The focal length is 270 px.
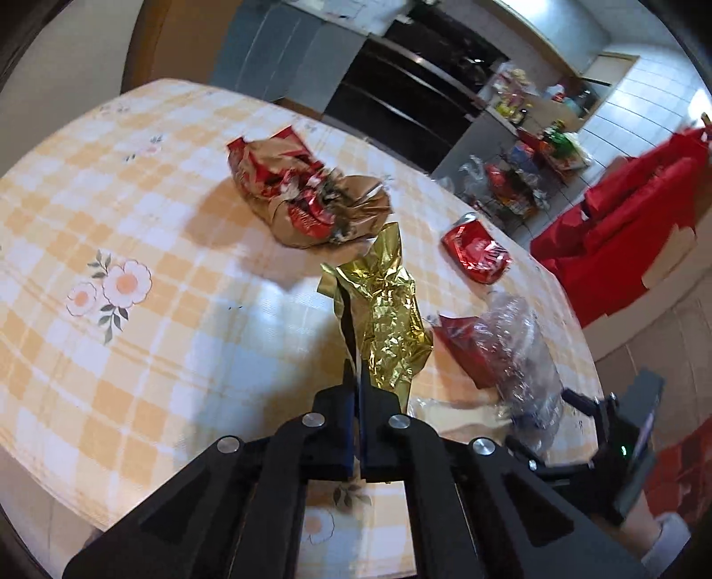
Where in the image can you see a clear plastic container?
(516, 352)

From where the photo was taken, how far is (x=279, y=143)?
22.0cm

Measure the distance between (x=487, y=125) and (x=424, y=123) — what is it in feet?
1.442

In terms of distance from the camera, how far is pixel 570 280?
0.653 metres

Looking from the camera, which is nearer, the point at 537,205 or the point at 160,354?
the point at 160,354

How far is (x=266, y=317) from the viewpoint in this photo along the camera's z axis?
18.4 cm

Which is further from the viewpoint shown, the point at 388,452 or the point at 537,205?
the point at 537,205

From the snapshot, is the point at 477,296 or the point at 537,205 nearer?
the point at 477,296

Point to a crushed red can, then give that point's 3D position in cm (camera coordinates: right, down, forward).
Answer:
(476, 254), at (16.8, -5.6, 34.6)

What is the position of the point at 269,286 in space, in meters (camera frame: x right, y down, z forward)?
(-0.063, -0.007, 0.199)

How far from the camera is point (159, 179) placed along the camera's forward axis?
19.7 cm

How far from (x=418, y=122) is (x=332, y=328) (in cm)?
189.8

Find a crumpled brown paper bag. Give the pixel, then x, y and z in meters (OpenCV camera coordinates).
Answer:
(312, 201), at (-0.032, -0.072, 0.199)

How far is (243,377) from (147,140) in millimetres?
298

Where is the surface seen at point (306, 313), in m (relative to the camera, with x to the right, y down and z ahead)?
(-0.035, 0.013, 0.202)

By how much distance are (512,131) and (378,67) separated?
0.988 m

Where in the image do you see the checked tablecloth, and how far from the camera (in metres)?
(147, 339), 0.132 metres

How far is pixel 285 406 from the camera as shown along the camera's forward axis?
0.512 feet

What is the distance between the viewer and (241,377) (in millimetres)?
153

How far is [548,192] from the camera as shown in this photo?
1.131 m

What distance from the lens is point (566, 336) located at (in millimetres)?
476
